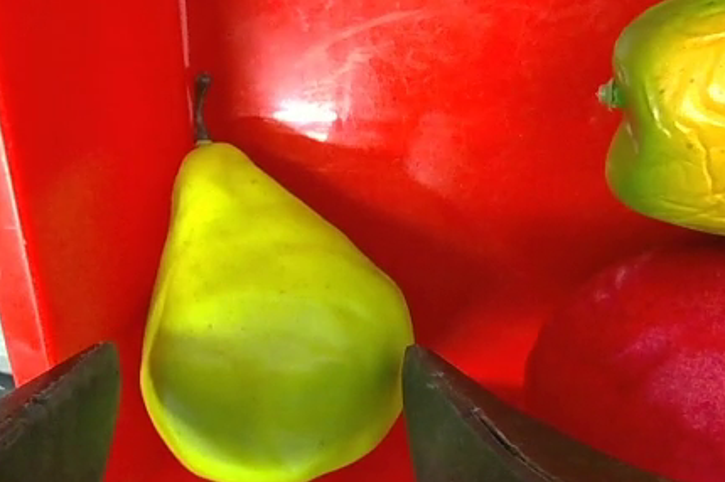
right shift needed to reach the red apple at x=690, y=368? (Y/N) Y
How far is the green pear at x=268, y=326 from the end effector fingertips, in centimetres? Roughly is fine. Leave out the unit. 1
